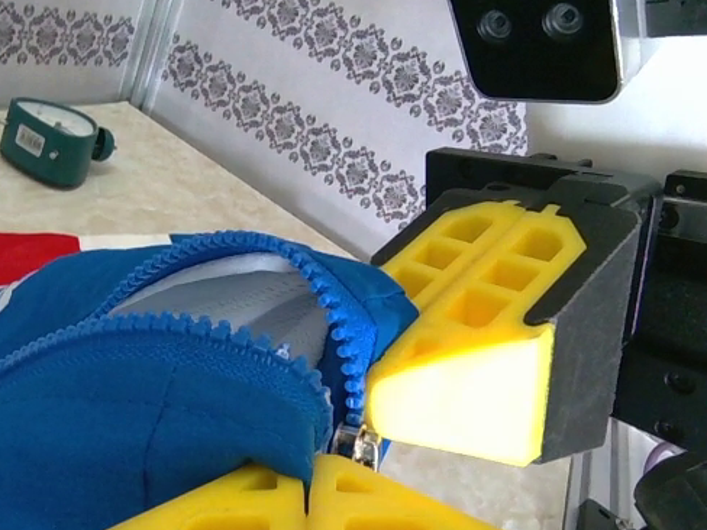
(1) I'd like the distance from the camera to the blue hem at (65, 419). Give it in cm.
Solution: 8.7 cm.
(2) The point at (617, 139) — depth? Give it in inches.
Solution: It's 6.3 in away.
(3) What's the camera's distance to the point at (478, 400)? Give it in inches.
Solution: About 4.6 in.
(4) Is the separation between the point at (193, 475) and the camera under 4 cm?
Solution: No
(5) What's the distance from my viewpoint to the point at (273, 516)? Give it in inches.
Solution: Close to 2.8 in.
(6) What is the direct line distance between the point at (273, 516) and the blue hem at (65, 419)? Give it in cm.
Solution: About 4.0 cm, straight-line.
